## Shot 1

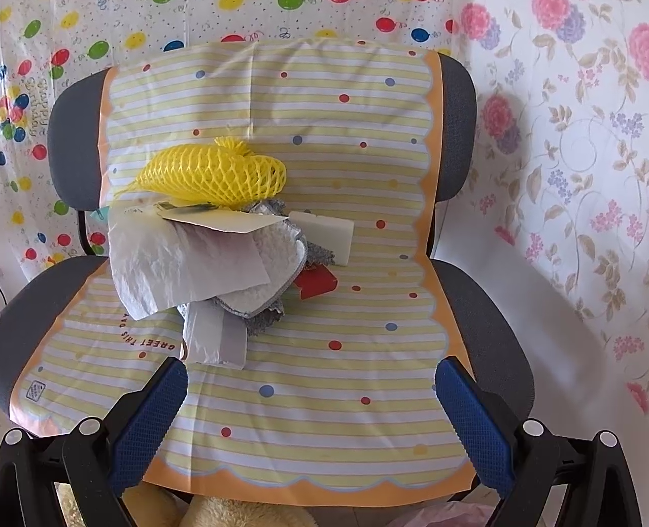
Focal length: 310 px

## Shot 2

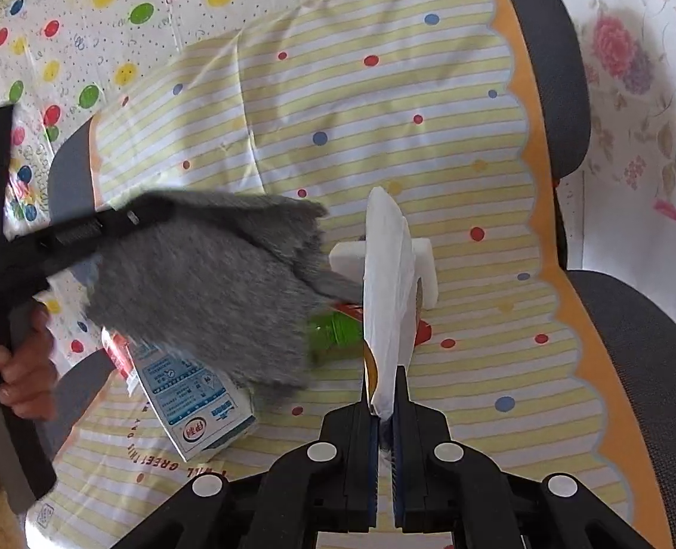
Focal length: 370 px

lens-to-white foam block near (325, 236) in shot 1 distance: 475 millimeters
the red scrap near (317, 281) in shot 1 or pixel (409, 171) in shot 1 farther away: Pixel (409, 171) in shot 1
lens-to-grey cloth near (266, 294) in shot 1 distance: 334 millimeters
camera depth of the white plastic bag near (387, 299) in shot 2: 117 millimeters
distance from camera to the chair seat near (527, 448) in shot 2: 194 millimeters
